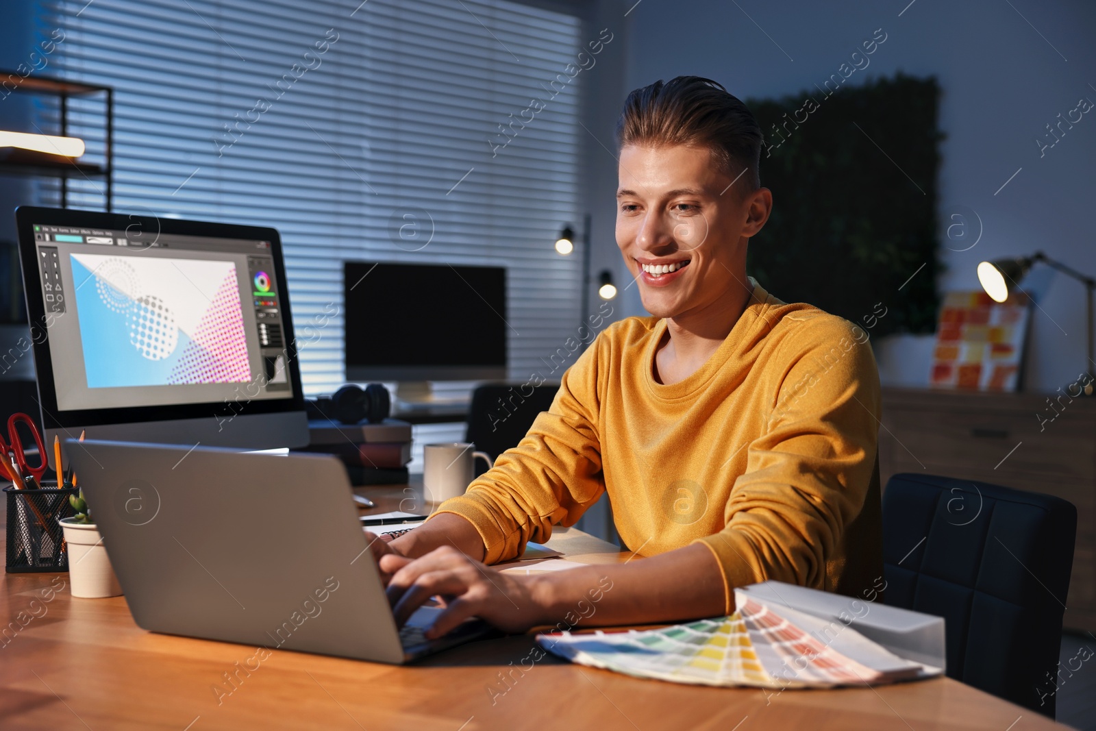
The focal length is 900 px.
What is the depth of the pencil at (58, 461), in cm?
116.8
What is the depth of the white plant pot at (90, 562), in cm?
101.4
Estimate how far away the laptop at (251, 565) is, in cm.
77.4
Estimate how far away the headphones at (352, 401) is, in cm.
191.8
